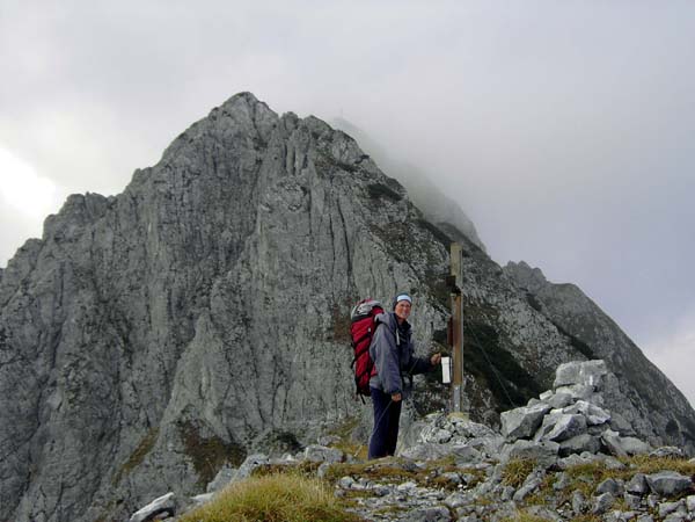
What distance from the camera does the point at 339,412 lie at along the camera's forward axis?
6059 cm

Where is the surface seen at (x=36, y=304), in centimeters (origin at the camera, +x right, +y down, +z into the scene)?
(-3747, 523, 7988)

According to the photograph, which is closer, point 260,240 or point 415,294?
point 415,294

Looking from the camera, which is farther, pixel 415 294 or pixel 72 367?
pixel 72 367

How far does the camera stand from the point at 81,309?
79.4 meters

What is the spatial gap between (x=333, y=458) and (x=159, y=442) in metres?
57.4

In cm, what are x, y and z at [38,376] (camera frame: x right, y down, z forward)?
(-3538, 1321, 7600)

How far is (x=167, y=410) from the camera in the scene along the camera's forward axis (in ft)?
220

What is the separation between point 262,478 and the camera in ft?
24.0

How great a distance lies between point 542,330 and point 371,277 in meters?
21.6

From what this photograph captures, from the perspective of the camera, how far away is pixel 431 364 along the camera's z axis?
11.5 m

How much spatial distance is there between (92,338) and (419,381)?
4260 cm

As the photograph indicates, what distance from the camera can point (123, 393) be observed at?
74.1 metres

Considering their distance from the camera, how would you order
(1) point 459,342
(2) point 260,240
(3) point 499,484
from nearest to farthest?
(3) point 499,484, (1) point 459,342, (2) point 260,240

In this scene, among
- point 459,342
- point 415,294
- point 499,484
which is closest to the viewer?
point 499,484

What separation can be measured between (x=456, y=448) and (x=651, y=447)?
2598 mm

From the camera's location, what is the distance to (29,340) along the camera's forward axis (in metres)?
77.5

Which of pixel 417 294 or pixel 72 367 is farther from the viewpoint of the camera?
pixel 72 367

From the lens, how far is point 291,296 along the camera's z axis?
70375 millimetres

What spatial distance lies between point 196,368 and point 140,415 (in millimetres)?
10847

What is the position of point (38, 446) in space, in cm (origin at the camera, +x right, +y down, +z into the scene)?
(-3323, 1989, 7138)

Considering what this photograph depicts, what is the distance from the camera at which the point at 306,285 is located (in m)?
70.4

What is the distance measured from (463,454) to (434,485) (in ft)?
4.25
